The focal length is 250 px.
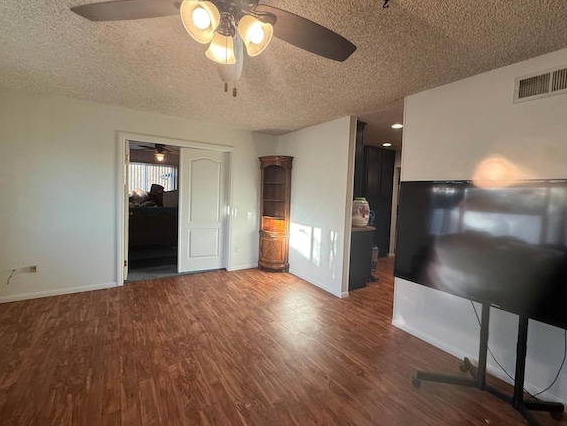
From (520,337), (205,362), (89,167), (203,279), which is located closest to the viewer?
(520,337)

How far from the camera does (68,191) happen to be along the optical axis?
323 cm

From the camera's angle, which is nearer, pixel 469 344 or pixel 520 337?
pixel 520 337

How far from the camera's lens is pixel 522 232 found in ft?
4.83

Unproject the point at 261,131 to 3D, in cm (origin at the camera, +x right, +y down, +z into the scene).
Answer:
(-38, -143, 436)

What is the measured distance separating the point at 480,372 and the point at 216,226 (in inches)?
148

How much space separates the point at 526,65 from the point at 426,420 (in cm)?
253

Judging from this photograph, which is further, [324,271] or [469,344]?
[324,271]

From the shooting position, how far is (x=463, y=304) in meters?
2.16

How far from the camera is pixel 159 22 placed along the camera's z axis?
1.57m

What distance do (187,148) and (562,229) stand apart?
417cm

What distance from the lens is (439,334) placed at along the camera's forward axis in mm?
2341

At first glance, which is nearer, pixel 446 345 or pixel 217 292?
pixel 446 345

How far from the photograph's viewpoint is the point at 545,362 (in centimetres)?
174

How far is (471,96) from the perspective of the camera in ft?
6.72

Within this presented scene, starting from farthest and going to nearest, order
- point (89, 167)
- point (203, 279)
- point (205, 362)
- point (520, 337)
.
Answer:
point (203, 279) → point (89, 167) → point (205, 362) → point (520, 337)

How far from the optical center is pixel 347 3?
1.33 metres

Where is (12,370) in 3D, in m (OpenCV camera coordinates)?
(-1.96, 1.14, 1.94)

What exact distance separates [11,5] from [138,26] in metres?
0.67

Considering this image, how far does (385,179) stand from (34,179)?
5.78m

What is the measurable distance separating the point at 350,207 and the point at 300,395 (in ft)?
7.28

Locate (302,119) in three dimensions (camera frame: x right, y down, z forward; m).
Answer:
(0.27, -1.33, 3.52)

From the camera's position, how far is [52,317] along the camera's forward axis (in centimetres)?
271
